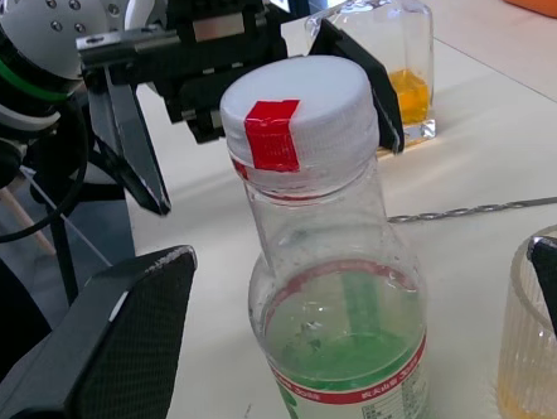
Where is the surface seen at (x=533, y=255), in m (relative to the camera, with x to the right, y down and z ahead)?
(0.052, 0.009, 0.097)

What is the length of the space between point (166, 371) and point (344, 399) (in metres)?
0.09

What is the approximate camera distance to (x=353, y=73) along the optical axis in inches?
4.82

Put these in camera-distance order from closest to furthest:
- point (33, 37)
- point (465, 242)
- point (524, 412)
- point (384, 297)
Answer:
point (384, 297)
point (524, 412)
point (33, 37)
point (465, 242)

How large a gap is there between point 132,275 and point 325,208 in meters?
0.06

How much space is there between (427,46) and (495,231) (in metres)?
0.16

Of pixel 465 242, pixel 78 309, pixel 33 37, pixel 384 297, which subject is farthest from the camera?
pixel 465 242

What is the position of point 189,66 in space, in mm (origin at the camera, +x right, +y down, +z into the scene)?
(-33, -53, 188)

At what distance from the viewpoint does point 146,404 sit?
0.253 ft

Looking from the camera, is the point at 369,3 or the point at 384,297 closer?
the point at 384,297

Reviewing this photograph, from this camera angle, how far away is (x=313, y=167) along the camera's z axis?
0.12 m

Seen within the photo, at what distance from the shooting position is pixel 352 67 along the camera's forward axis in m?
0.12

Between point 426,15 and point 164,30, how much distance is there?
10.17 inches

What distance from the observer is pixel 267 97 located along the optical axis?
12.0 centimetres

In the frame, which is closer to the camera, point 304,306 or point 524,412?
point 304,306

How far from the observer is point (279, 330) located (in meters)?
0.16

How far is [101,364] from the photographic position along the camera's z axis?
0.210 ft

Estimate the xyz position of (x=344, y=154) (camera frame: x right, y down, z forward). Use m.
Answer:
(0.016, -0.013, 0.117)

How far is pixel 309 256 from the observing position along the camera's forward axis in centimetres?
14.4

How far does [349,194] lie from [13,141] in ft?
0.88

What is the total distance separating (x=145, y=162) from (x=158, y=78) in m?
0.06

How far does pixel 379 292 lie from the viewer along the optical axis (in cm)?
15.1
